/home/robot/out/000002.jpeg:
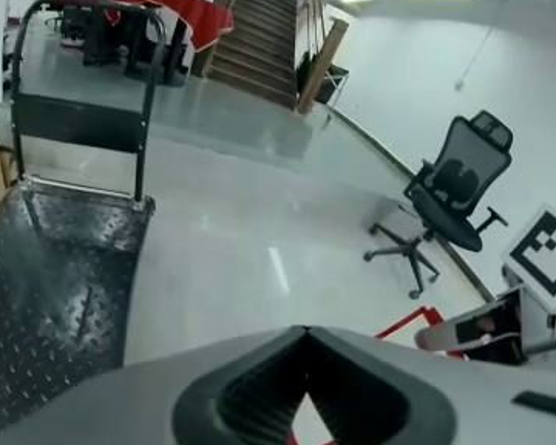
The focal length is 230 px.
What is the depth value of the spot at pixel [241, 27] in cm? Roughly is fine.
297 centimeters
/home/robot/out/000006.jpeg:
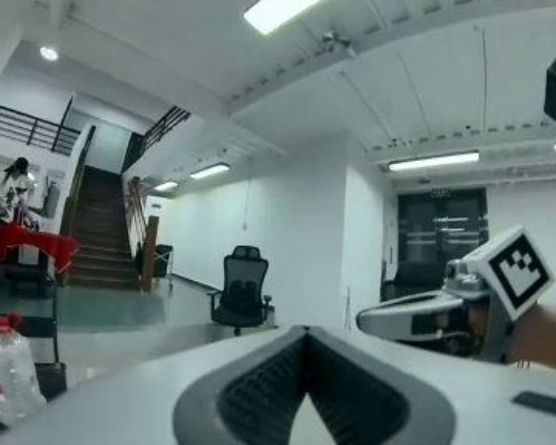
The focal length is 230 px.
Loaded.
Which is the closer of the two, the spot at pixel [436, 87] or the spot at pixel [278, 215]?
the spot at pixel [436, 87]
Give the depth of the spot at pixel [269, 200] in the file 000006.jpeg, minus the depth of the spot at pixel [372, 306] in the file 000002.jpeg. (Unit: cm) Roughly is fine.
268 centimeters
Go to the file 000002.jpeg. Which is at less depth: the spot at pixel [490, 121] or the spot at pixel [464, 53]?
the spot at pixel [490, 121]
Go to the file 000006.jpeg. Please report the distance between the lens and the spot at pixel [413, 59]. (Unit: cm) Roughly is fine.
162 centimeters
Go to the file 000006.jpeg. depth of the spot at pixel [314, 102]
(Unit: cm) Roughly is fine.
253 centimeters
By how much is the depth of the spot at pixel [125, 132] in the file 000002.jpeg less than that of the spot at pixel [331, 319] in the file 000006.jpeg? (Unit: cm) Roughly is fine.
207 centimeters
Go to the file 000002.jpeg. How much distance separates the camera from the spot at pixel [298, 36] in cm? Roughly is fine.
358 centimeters
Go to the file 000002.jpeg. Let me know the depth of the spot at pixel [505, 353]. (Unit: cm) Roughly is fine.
14 centimeters
